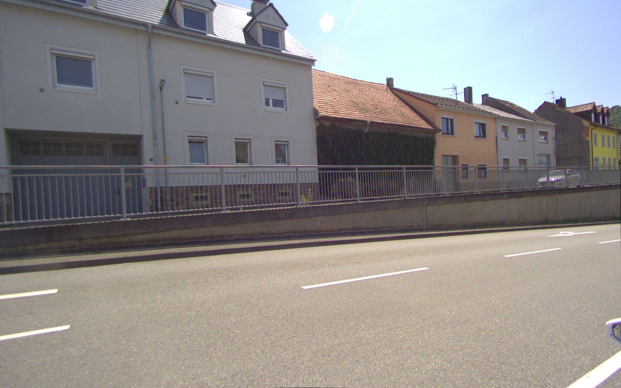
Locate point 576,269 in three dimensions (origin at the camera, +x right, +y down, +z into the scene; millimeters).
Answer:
(5530, 1475, 6670)

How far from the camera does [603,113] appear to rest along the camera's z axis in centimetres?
4684

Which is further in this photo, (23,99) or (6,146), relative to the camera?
(6,146)

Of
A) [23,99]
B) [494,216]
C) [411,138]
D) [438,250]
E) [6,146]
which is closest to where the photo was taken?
[438,250]

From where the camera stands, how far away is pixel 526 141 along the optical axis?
33097mm

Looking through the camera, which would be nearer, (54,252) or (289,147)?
(54,252)

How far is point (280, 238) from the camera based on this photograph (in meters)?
9.64

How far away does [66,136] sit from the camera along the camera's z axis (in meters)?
13.2

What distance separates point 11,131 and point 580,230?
940 inches

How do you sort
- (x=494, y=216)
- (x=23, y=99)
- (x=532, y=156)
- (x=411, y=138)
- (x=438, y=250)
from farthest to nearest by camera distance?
(x=532, y=156) > (x=411, y=138) > (x=494, y=216) > (x=23, y=99) > (x=438, y=250)

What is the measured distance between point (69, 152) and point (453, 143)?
25126 millimetres

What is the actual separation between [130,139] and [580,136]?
5263cm

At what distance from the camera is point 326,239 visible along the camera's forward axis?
9.66 metres

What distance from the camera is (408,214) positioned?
13.1 meters

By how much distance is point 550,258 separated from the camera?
7762mm

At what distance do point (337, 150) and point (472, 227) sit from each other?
841cm

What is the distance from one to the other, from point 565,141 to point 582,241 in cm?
4276

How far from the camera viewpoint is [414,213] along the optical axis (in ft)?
43.7

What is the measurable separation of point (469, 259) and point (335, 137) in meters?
12.4

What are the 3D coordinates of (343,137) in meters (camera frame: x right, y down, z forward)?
(1.86, -3.40, 19.23)

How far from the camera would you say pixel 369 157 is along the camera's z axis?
795 inches

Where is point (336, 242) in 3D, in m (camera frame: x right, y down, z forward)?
(0.74, 1.36, 9.82)

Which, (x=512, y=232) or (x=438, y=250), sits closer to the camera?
(x=438, y=250)
